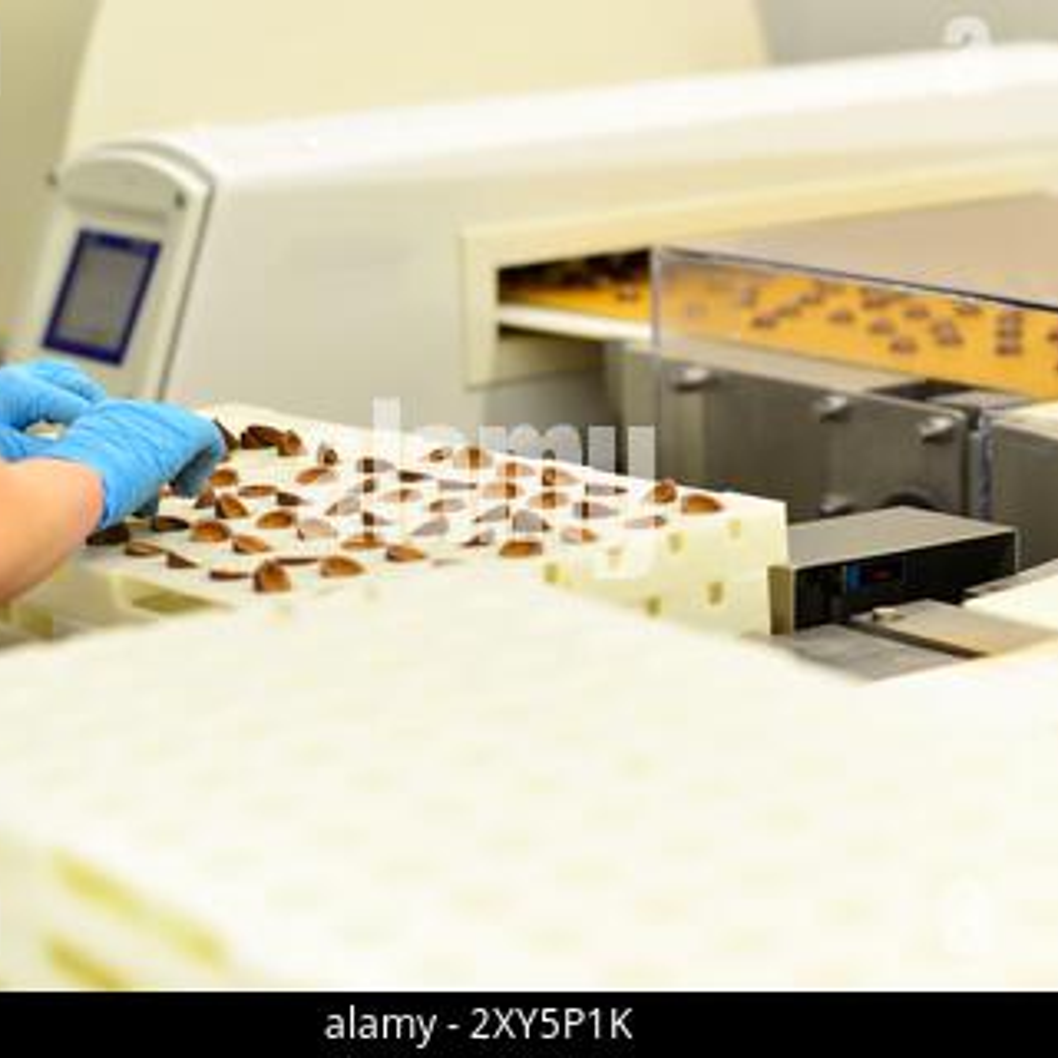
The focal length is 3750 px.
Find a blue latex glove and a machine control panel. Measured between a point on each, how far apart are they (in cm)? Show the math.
Blue latex glove: at (140, 454), depth ≈ 271.8 cm
Machine control panel: at (884, 563), depth ≈ 291.3 cm
Gap in the image plane ≈ 56.6 cm
Depth gap = 291.3 − 271.8 = 19.5 cm
Total distance = √(gap in the image plane² + depth gap²) = √(56.6² + 19.5²) = 59.9 cm
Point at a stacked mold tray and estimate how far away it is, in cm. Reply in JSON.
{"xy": [421, 527], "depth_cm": 274.4}
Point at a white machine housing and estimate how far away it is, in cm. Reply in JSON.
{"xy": [510, 193], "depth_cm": 415.8}
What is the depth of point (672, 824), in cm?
189.8
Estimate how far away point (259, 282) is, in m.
3.96
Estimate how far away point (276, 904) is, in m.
1.83
